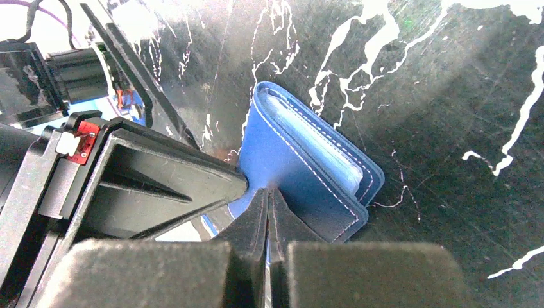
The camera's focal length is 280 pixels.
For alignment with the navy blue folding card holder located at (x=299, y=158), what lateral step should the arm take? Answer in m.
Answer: right: 0.014
